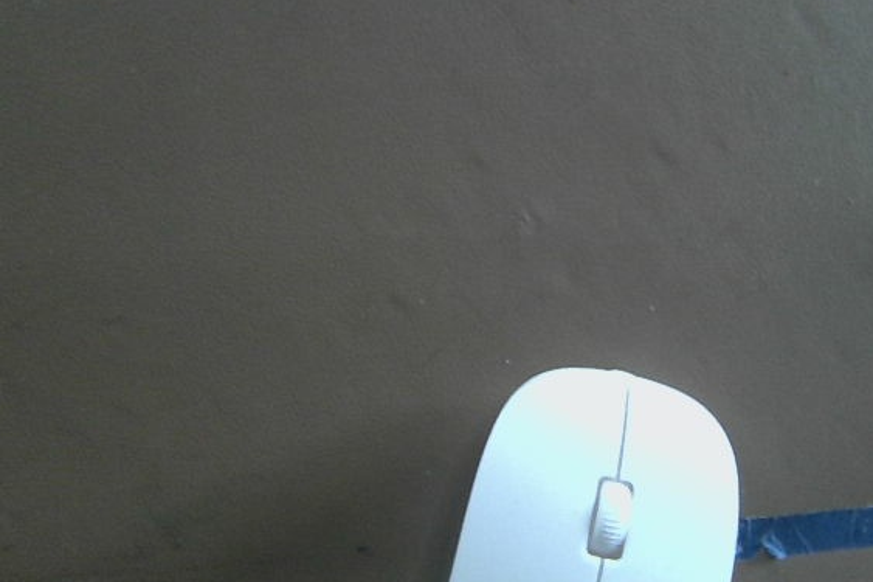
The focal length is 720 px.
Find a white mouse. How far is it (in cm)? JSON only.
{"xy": [600, 523], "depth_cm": 13.7}
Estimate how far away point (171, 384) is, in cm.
16.1
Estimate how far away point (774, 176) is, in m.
0.163
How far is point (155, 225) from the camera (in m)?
0.158
